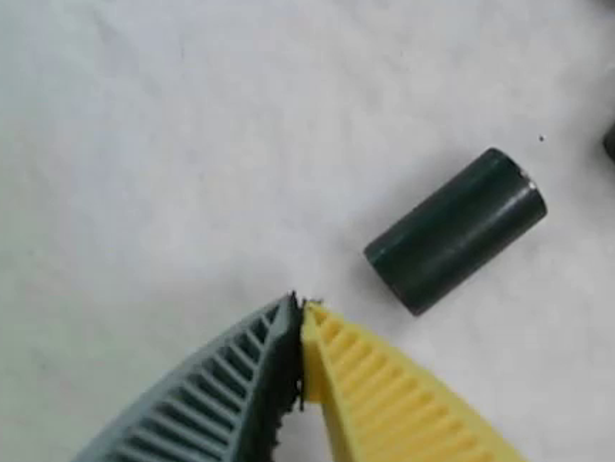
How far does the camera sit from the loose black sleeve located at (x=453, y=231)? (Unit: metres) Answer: 0.136 m.
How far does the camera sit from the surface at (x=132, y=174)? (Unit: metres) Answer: 0.163 m.
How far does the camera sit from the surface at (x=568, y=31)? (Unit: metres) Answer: 0.151 m.
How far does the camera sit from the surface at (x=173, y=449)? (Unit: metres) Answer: 0.091 m.
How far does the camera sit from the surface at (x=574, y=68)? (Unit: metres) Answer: 0.150 m.
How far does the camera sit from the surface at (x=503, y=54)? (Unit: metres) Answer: 0.151 m.
